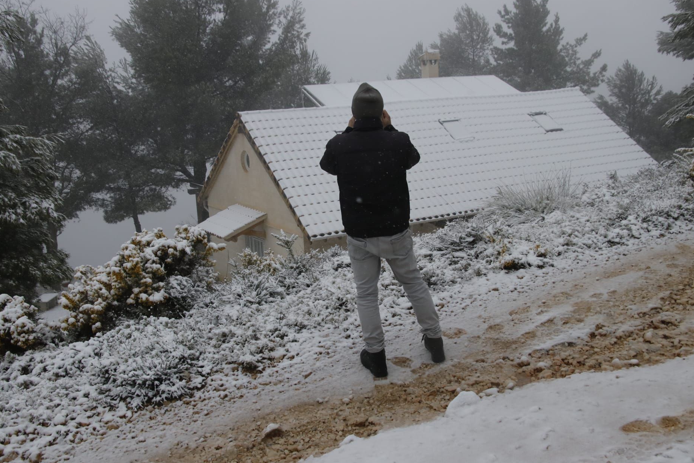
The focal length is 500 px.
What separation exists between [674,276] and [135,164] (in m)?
24.0

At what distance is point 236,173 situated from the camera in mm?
14660

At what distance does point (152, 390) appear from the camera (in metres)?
3.79

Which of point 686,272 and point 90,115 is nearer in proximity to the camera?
point 686,272

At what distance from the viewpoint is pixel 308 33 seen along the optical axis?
96.4 feet

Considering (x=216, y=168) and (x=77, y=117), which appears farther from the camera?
(x=77, y=117)

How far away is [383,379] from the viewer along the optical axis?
3563 mm

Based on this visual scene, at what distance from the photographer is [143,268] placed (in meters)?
5.85

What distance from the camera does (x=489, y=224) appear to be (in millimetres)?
6924

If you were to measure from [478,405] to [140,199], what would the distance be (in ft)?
83.3

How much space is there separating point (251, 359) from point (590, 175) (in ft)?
39.3

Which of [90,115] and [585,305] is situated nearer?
[585,305]

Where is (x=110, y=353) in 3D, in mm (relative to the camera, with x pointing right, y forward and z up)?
(-2036, 4319, -1047)

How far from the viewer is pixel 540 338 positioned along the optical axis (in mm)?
3802

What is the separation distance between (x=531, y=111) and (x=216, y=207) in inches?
418

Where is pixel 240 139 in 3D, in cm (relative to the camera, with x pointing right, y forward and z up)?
(-301, 1414, 260)

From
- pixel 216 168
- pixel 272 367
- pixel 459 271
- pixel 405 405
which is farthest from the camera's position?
pixel 216 168

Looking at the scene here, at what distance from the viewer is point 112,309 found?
5.59 m

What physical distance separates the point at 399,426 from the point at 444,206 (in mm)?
8889

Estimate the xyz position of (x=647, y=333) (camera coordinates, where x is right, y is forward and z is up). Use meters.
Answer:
(2.09, 3.50, -0.71)

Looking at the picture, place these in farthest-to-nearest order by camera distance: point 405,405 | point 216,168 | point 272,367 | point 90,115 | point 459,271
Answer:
point 90,115 → point 216,168 → point 459,271 → point 272,367 → point 405,405

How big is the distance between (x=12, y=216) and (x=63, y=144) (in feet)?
45.3

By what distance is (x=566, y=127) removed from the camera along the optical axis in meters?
15.2
